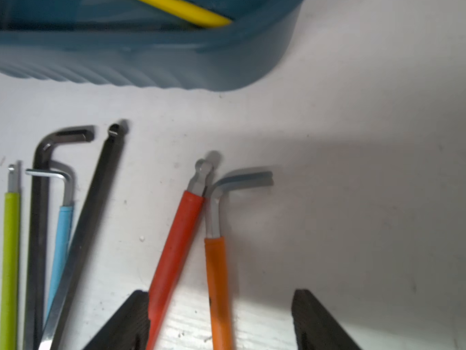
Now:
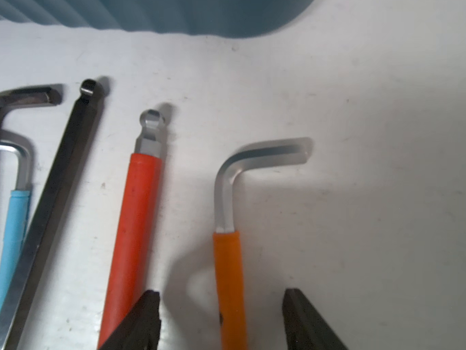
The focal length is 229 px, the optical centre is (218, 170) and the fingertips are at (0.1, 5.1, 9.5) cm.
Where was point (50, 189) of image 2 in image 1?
[88, 206]
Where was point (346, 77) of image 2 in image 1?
[305, 120]
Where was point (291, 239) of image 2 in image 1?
[264, 242]
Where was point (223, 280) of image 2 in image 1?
[213, 273]
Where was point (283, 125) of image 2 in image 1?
[258, 155]
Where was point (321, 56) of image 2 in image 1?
[286, 104]
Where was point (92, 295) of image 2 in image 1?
[118, 284]
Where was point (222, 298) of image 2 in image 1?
[211, 285]
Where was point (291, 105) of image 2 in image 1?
[264, 140]
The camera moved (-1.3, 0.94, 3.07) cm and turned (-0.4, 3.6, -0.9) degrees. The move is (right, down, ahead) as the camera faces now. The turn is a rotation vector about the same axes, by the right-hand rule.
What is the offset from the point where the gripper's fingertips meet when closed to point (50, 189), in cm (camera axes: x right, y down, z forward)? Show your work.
In image 1: (88, 206)
Lens distortion: small
With the camera's turn undone = (88, 206) rotated by (0.4, -3.6, 0.9) degrees = (68, 203)
Shift in x = 68 - 50 = 18 px
Pixels from centre = 68 - 218 = -150 px
Depth = (focal length * move right - pixels from centre * move ahead) / shift = (229 * (-1.3) - (-150) * 3.07) / 18 = (-297.7 - (-460.5)) / 18 = 162.8 / 18 = 9.0 cm
Right of the camera = (x - centre x) * depth / focal length = (50 - 218) * 9.0 / 229 = -6.6 cm
Down from the camera = (y - centre y) * depth / focal length = (189 - 170) * 9.0 / 229 = 0.7 cm
Offset = (right, down, depth) - fingertips = (-6.6, 0.7, 9.0) - (0.1, 5.1, 9.5) = (-6.7, -4.4, -0.5) cm
Between the fingers? no
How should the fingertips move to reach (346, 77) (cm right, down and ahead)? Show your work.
In image 1: (305, 120)
Lens distortion: small
With the camera's turn undone = (305, 120) rotated by (0.4, -3.6, 0.9) degrees = (290, 121)
Shift in x = 290 - 346 = -56 px
Pixels from centre = 290 - 218 = 72 px
Depth = (focal length * move right - pixels from centre * move ahead) / shift = (229 * (-1.3) - 72 * 3.07) / (-56) = (-297.7 - 221.04) / (-56) = -518.74 / (-56) = 9.3 cm
Right of the camera ~ 5.2 cm
Down from the camera ~ -3.5 cm
Offset = (right, down, depth) - fingertips = (5.2, -3.5, 9.3) - (0.1, 5.1, 9.5) = (5.1, -8.6, -0.2) cm
Between the fingers? no
